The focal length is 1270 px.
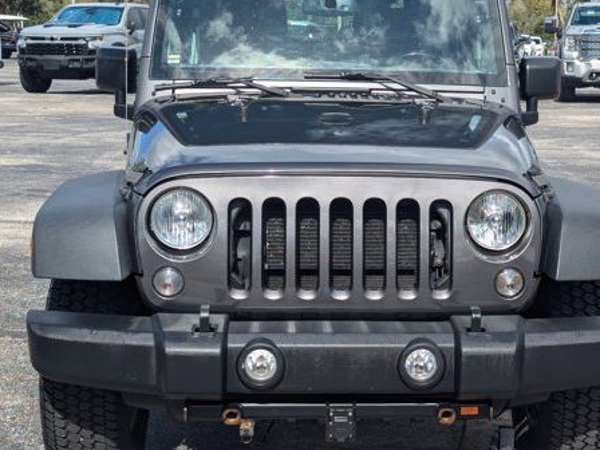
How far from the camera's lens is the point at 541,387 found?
3.58m

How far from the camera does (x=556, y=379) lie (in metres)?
3.57

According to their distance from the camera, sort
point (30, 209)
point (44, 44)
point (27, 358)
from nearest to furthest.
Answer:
point (27, 358) → point (30, 209) → point (44, 44)

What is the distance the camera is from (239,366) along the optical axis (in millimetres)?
3483

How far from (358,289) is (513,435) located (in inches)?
32.8

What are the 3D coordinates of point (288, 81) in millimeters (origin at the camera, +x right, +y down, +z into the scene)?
(-45, -569, 5006)

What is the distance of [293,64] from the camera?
5.08 m

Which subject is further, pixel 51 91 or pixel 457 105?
pixel 51 91

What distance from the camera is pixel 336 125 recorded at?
4.27m

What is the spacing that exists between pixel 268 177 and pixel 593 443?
1.38 m

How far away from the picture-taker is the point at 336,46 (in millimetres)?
5119

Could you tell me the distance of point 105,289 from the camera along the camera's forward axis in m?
3.94

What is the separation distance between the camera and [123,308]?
3.95m

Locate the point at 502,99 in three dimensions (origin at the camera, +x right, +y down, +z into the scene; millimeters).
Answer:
(819, -505, 5081)

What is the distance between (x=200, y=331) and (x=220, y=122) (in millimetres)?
1003

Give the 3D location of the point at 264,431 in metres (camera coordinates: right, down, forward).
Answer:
(-0.13, 0.79, 4.82)

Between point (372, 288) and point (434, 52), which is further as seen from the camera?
point (434, 52)

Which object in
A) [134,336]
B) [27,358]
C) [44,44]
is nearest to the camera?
[134,336]

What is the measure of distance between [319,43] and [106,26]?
812 inches

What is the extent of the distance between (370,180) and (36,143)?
11.6 metres

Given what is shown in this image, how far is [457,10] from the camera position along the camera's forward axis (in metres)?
5.27

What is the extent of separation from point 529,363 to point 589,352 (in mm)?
193

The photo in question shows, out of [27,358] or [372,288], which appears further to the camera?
[27,358]
